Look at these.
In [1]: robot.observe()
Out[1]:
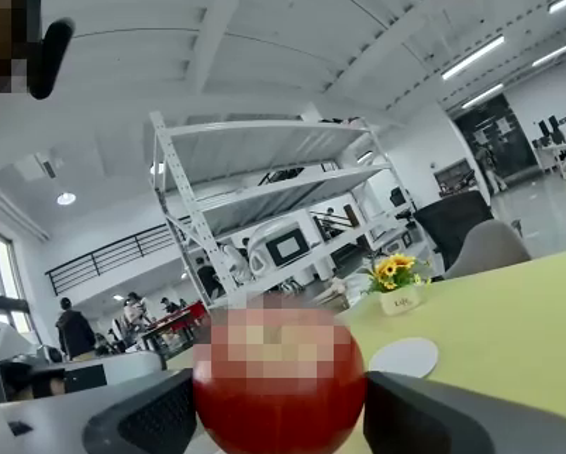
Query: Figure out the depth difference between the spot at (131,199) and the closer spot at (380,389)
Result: About 556.7 cm.
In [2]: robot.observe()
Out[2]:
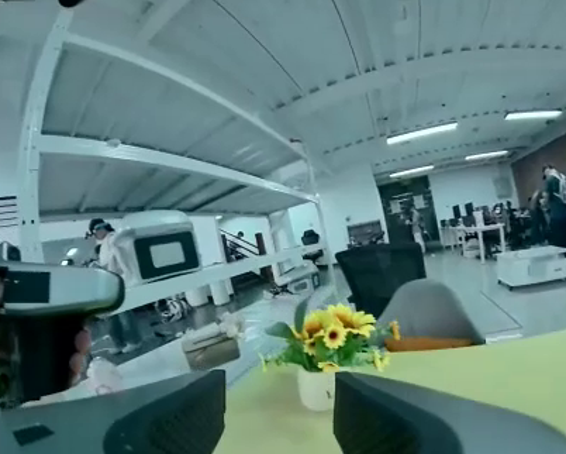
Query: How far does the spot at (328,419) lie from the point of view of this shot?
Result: About 25.7 cm.
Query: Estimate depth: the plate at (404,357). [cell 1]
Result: About 36.8 cm.
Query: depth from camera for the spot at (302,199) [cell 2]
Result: About 179.0 cm.
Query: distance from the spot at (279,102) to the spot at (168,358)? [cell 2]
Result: About 297.5 cm.
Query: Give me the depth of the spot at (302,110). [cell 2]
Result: About 273.8 cm.
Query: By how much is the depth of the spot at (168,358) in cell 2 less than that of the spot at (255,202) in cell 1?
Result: 49.1 cm.
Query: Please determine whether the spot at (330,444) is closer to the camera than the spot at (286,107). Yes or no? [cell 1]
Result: Yes.
